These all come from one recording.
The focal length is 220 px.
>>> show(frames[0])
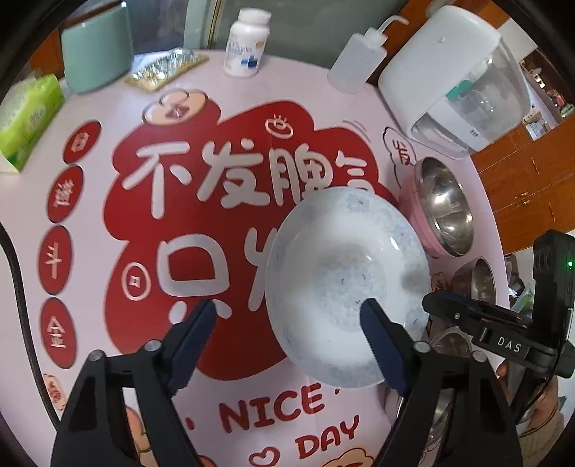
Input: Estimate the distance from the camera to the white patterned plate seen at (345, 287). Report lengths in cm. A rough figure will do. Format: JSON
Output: {"result_cm": 19}
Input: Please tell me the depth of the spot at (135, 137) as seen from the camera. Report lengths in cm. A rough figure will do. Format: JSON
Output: {"result_cm": 17}
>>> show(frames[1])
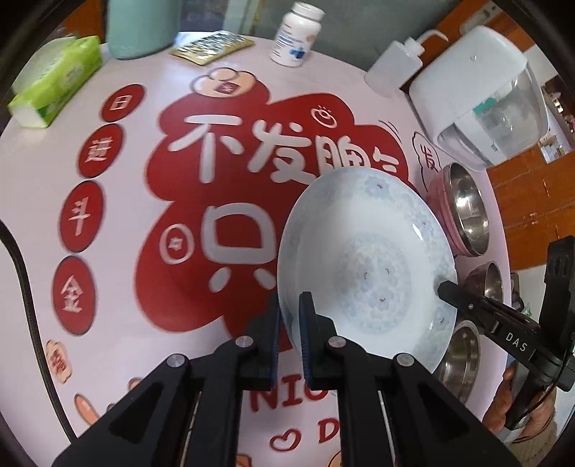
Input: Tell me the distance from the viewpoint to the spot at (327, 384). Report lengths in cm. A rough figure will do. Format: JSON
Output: {"result_cm": 6}
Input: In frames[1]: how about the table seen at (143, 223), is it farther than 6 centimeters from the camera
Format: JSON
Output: {"result": true}
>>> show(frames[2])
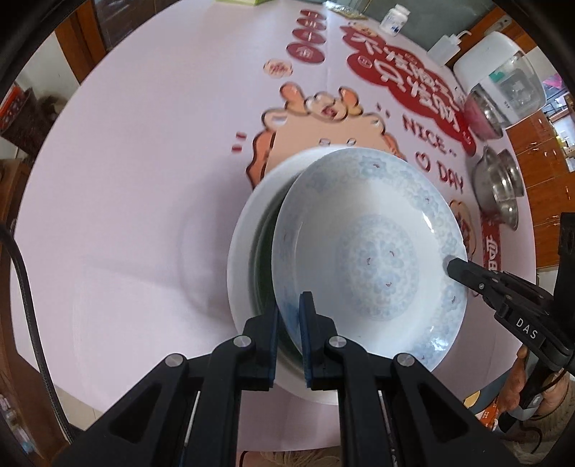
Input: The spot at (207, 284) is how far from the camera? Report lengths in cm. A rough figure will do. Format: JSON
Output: {"result_cm": 16}
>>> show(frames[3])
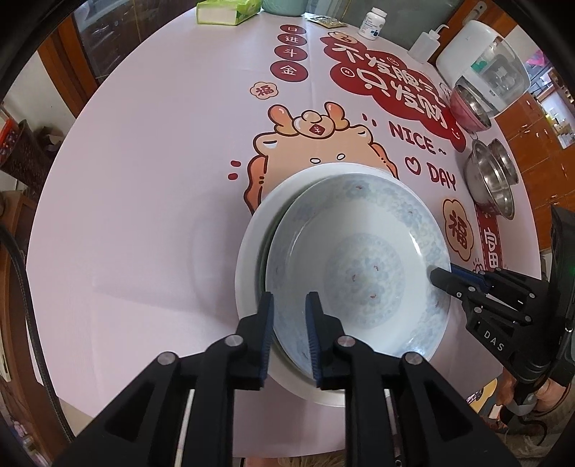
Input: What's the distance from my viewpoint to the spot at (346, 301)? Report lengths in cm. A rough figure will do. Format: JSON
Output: {"result_cm": 17}
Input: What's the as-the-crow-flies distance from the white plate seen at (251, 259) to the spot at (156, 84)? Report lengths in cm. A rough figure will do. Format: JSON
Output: {"result_cm": 28}
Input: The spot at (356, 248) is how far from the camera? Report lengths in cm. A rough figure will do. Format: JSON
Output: {"result_cm": 18}
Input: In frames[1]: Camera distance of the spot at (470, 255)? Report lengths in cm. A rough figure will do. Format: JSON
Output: {"result_cm": 19}
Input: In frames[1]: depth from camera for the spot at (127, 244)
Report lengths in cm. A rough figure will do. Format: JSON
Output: {"result_cm": 14}
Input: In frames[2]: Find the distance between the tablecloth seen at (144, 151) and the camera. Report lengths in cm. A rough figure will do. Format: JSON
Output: {"result_cm": 16}
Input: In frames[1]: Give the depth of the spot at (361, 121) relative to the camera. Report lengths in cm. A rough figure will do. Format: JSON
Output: {"result_cm": 26}
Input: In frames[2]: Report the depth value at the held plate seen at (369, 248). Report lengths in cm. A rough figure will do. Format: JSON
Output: {"result_cm": 16}
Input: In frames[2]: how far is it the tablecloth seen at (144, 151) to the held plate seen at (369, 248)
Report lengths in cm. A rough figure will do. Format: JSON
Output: {"result_cm": 21}
